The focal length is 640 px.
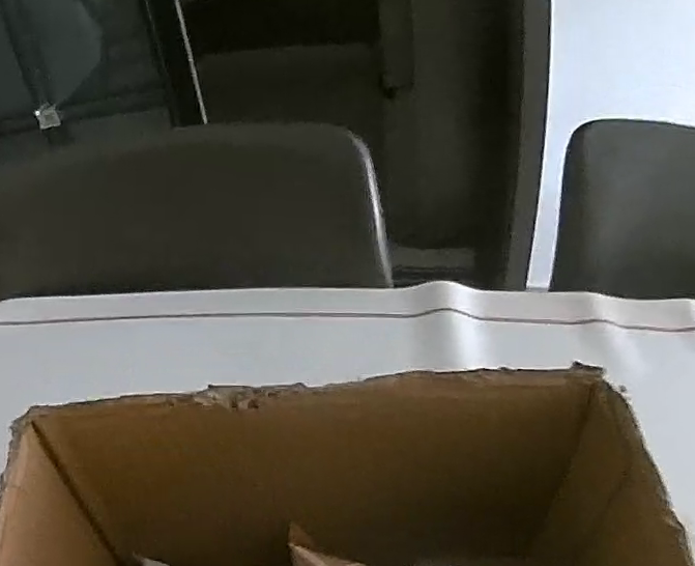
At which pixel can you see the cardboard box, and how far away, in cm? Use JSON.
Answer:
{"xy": [377, 473], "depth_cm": 26.1}

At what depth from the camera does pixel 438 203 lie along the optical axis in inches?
67.42

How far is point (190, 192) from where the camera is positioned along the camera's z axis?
50.7 cm

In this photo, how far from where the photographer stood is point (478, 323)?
0.486 meters

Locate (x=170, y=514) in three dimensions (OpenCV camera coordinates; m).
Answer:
(-0.080, 0.105, 0.269)

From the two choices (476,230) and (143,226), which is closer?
(143,226)

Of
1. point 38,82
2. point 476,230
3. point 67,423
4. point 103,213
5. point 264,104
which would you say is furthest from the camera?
point 264,104

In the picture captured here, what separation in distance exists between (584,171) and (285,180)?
10.18 inches

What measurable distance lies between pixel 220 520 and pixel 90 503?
0.061 meters

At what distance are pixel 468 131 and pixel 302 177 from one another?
1162 mm

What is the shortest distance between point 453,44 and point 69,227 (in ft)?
3.816

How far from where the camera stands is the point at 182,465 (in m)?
0.248

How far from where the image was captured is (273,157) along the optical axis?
0.498 m

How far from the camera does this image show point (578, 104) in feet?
4.139

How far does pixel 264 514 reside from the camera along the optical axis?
0.899 ft

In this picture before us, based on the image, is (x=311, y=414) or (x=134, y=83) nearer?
(x=311, y=414)

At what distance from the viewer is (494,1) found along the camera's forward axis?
134.5 cm

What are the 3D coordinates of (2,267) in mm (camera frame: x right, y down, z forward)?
(-310, -25, 526)
